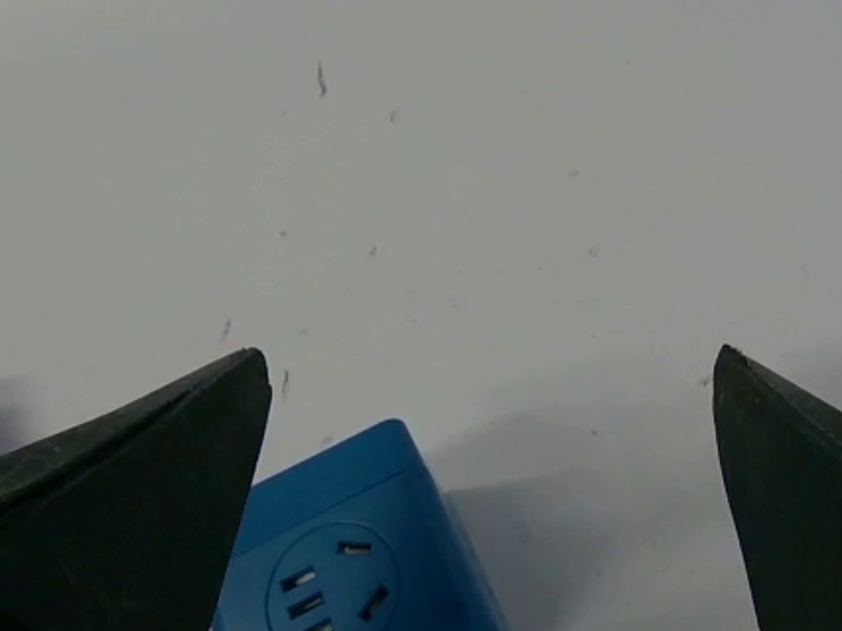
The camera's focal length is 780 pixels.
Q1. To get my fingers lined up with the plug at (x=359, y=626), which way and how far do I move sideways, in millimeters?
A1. left by 28

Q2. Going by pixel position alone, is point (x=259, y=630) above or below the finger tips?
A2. below

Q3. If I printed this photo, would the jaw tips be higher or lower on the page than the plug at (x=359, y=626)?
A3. higher

